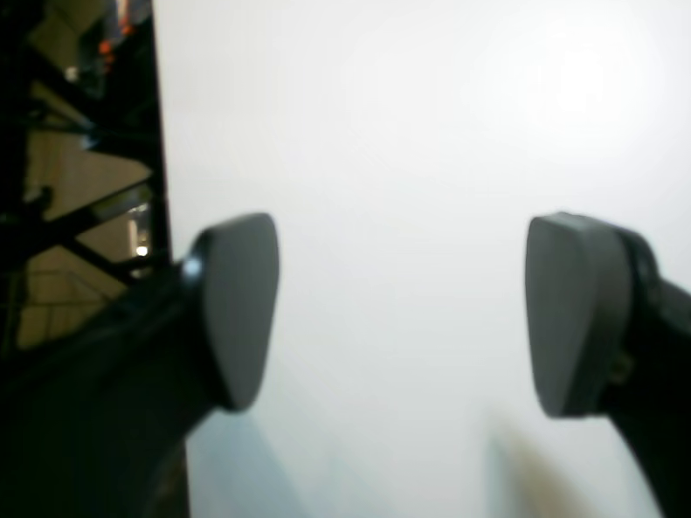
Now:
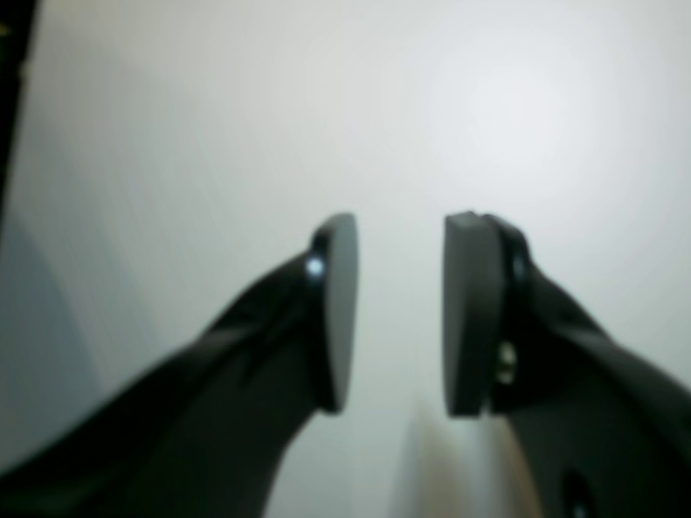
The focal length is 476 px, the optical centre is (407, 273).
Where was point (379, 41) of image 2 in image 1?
[427, 83]
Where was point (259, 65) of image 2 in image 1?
[333, 139]
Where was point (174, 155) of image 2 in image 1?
[287, 239]
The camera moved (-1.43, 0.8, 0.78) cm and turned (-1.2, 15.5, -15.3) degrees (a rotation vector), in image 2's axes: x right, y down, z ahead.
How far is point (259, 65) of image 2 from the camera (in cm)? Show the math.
Match in image 1: (333, 139)
Lens distortion: small
Without the rotation = (333, 139) rotated by (1.2, -15.5, 15.3) degrees = (237, 84)
Disparity in x = 237 - 259 = -22 px
Pixels from centre = 237 - 407 = -170 px
Depth = (focal length * move right - pixels from centre * move ahead) / disparity = (476 * (-1.43) - (-170) * 0.78) / (-22) = (-680.68 - (-132.6)) / (-22) = -548.08 / (-22) = 24.9 cm
